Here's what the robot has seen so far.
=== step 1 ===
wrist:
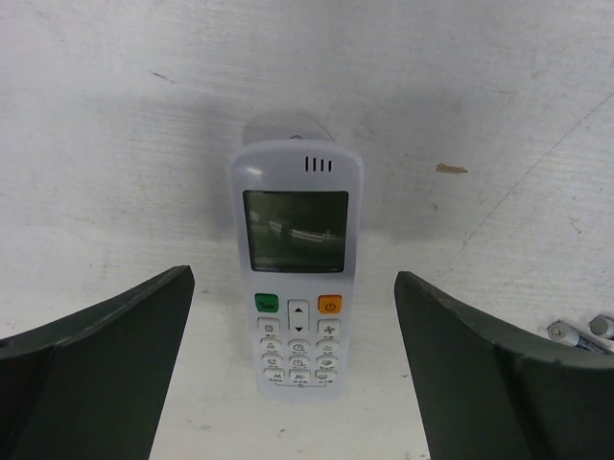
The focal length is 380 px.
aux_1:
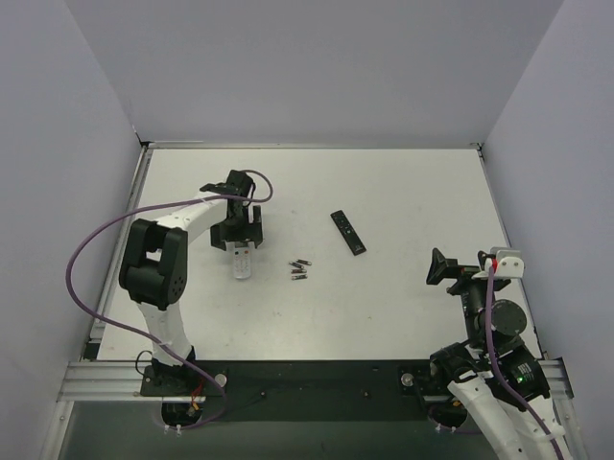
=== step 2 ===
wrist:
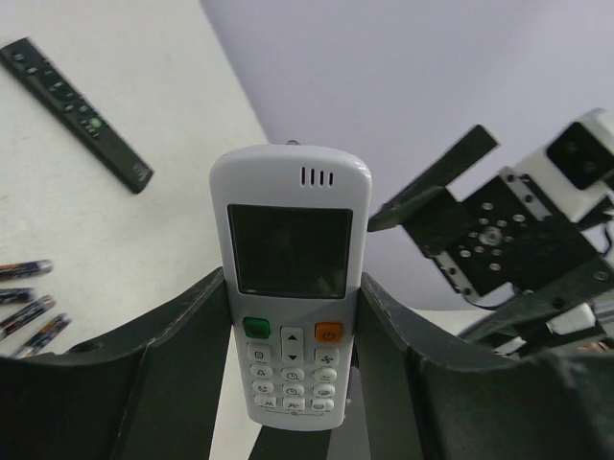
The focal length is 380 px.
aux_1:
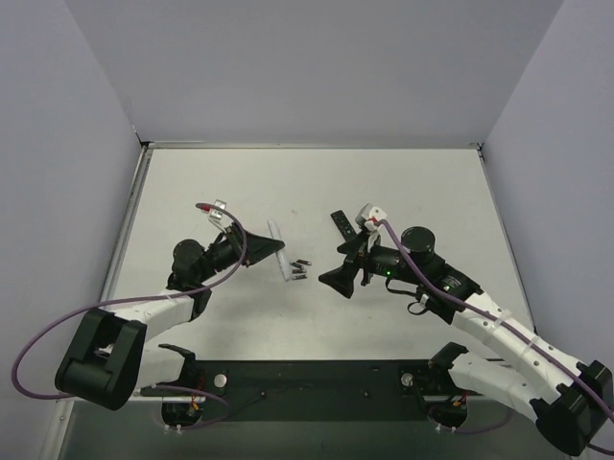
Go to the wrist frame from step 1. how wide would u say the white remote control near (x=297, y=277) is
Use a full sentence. The real-world width of the white remote control near (x=297, y=277) is close to 1.8 inches.
